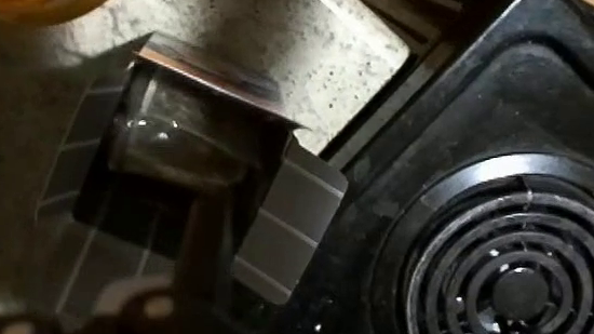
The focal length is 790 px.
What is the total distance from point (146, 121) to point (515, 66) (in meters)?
0.221

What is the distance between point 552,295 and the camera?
1.695 ft

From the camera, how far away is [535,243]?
0.505m

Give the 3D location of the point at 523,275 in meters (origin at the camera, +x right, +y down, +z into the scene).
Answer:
(0.144, 0.069, 0.510)

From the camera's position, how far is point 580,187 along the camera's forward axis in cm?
49.6

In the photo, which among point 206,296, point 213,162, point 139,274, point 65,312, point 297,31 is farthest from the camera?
point 297,31

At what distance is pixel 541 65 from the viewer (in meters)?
0.473

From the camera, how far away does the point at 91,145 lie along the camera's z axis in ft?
1.222

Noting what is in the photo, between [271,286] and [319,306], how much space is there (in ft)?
0.413

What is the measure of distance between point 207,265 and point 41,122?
406 mm

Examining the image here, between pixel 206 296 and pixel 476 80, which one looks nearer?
pixel 206 296

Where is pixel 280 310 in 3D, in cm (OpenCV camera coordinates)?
(-1.1, 9.3, 51.6)

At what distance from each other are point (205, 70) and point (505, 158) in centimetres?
19.5

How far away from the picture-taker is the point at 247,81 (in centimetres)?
44.9

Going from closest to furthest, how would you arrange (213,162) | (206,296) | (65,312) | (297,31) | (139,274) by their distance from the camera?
(206,296), (65,312), (139,274), (213,162), (297,31)

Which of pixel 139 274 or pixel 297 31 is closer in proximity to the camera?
pixel 139 274

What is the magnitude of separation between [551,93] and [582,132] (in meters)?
0.033

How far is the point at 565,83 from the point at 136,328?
417 mm

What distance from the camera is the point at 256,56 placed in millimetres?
505

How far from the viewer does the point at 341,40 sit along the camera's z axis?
507mm

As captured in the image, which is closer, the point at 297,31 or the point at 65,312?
the point at 65,312

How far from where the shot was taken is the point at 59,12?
0.324 m

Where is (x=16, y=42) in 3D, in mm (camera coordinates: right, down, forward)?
(-174, -77, 488)
